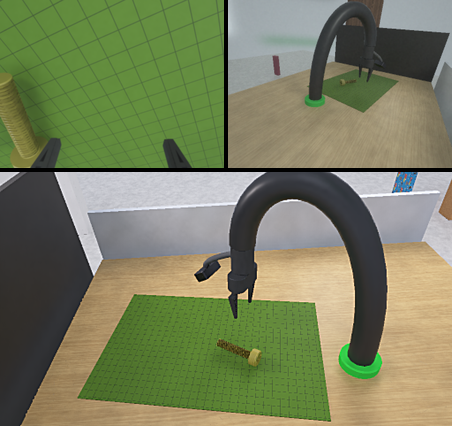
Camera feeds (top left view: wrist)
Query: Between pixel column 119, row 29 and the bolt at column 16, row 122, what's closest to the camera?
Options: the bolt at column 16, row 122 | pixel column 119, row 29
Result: pixel column 119, row 29
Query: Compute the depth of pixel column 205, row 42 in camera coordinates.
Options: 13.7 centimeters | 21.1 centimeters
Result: 13.7 centimeters
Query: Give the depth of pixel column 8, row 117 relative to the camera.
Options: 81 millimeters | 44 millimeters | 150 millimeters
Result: 150 millimeters
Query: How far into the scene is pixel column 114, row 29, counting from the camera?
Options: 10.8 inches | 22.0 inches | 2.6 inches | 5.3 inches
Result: 5.3 inches
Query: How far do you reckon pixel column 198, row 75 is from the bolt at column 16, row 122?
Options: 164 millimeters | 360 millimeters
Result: 164 millimeters
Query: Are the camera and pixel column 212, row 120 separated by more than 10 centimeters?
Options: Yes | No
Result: Yes
